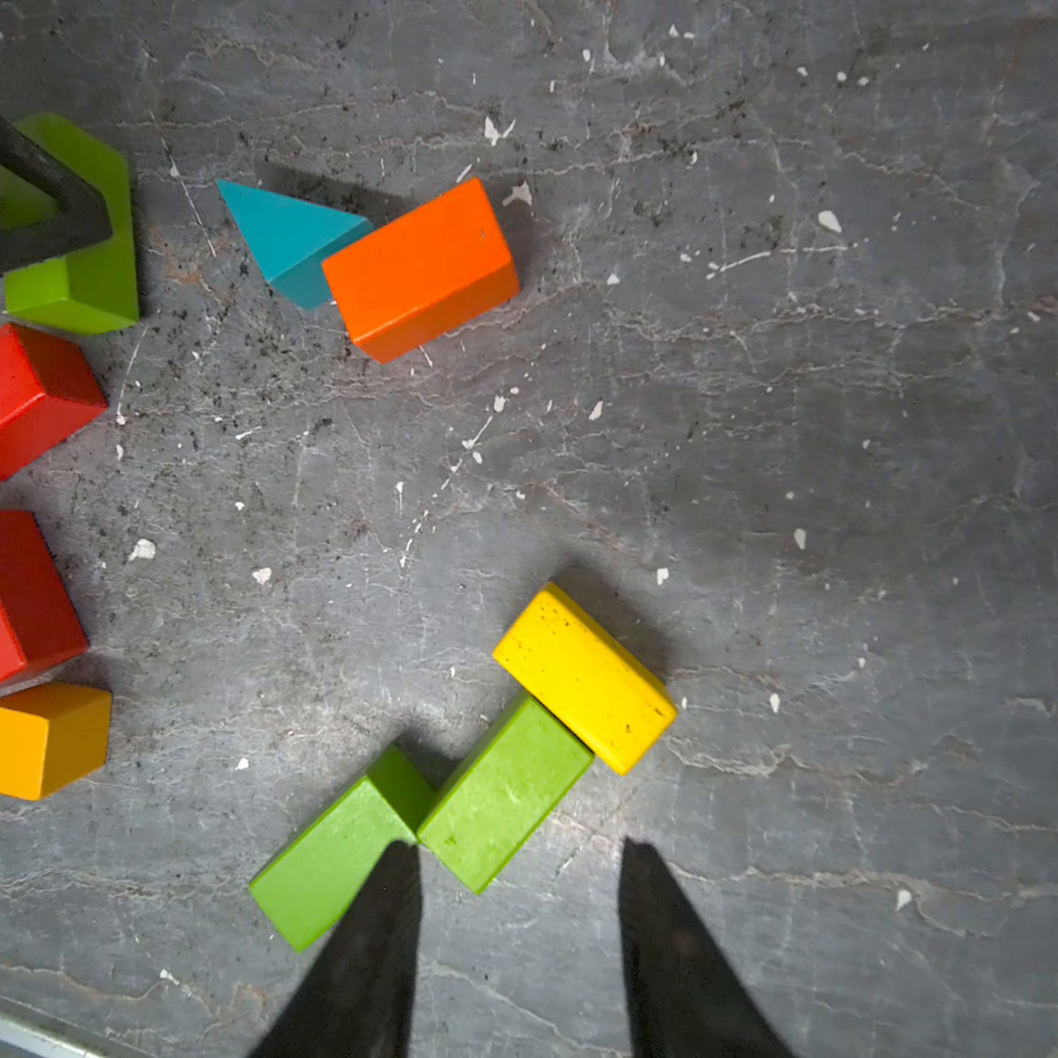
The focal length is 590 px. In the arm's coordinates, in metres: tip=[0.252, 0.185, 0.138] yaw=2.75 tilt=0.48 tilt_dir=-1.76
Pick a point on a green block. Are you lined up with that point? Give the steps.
Green block: pixel (525, 765)
Spot straight below the gripper: (565, 695)
Gap right in the image: about -0.013 m
Gap up in the image: about -0.023 m
Image right, in the arm's axes = (cos(yaw), sin(yaw)) = (cos(2.75), sin(2.75)) = (-0.924, 0.382)
Image up, in the arm's axes = (-sin(yaw), cos(yaw)) = (-0.382, -0.924)
Move = gap right * image right + gap up * image up = -0.013 * (-0.924, 0.382) + (-0.023) * (-0.382, -0.924) = (0.021, 0.016) m
New position = tip + move = (0.252, 0.185) + (0.021, 0.016) = (0.273, 0.201) m
Distance to move = sqrt(0.021^2 + 0.016^2) = 0.026 m
Lined up (within 0.02 m)? 0.026 >= 0.02, so no
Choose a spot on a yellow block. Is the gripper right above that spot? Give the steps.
Yellow block: pixel (589, 681)
Spot straight below the gripper: (565, 695)
Gap right in the image: about 0.008 m
Gap up in the image: about 0.004 m
Image right, in the arm's axes = (cos(yaw), sin(yaw)) = (cos(2.75), sin(2.75)) = (-0.924, 0.382)
Image up, in the arm's axes = (-sin(yaw), cos(yaw)) = (-0.382, -0.924)
Move = gap right * image right + gap up * image up = 0.008 * (-0.924, 0.382) + 0.004 * (-0.382, -0.924) = (-0.009, -0.001) m
New position = tip + move = (0.252, 0.185) + (-0.009, -0.001) = (0.243, 0.184) m
Distance to move = sqrt((-0.009)^2 + (-0.001)^2) = 0.009 m
Lined up (within 0.02 m)? 0.009 < 0.02, so yes
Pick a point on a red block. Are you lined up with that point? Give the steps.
Red block: pixel (19, 394)
Spot straight below the gripper: (565, 695)
Gap right in the image: about -0.196 m
Gap up in the image: about 0.094 m
Image right, in the arm's axes = (cos(yaw), sin(yaw)) = (cos(2.75), sin(2.75)) = (-0.924, 0.382)
Image up, in the arm's axes = (-sin(yaw), cos(yaw)) = (-0.382, -0.924)
Move = gap right * image right + gap up * image up = -0.196 * (-0.924, 0.382) + 0.094 * (-0.382, -0.924) = (0.145, -0.162) m
New position = tip + move = (0.252, 0.185) + (0.145, -0.162) = (0.397, 0.023) m
Distance to move = sqrt(0.145^2 + (-0.162)^2) = 0.217 m
Lined up (within 0.02 m)? 0.217 >= 0.02, so no
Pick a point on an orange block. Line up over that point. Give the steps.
Orange block: pixel (425, 273)
Spot straight below the gripper: (565, 695)
Gap right in the image: about -0.047 m
Gap up in the image: about 0.129 m
Image right, in the arm's axes = (cos(yaw), sin(yaw)) = (cos(2.75), sin(2.75)) = (-0.924, 0.382)
Image up, in the arm's axes = (-sin(yaw), cos(yaw)) = (-0.382, -0.924)
Move = gap right * image right + gap up * image up = -0.047 * (-0.924, 0.382) + 0.129 * (-0.382, -0.924) = (-0.006, -0.137) m
New position = tip + move = (0.252, 0.185) + (-0.006, -0.137) = (0.246, 0.048) m
Distance to move = sqrt((-0.006)^2 + (-0.137)^2) = 0.137 m
Lined up already (within 0.02 m)? 0.137 >= 0.02, so no
